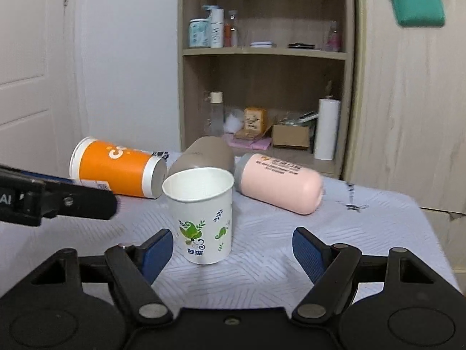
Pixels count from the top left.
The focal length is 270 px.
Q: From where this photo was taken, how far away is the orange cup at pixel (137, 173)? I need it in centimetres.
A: The orange cup at pixel (137, 173) sits about 35.6 centimetres away.
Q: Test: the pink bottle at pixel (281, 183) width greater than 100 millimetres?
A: No.
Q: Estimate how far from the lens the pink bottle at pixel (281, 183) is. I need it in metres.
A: That's 0.341 metres.
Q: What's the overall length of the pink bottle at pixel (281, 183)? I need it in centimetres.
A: Roughly 12.4 centimetres at its longest.
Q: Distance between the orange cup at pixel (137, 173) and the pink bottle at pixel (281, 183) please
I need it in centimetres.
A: Estimated: 19.5 centimetres.
